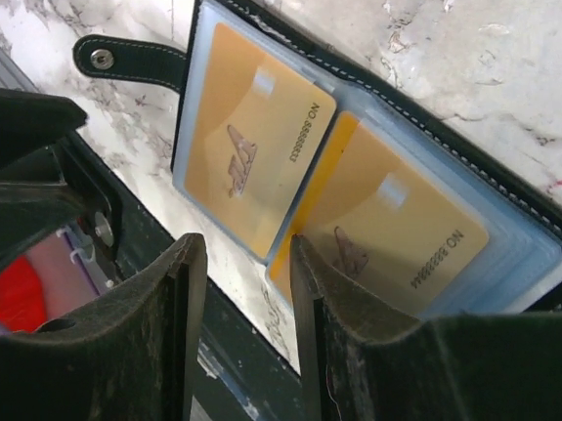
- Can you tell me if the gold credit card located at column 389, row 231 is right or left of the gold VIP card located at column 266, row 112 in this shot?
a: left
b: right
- b
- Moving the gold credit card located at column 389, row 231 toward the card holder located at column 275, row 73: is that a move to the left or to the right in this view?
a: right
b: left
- b
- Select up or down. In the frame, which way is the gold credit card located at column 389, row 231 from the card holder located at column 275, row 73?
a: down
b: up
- a
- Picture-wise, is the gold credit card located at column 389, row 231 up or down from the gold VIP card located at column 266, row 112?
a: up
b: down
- b
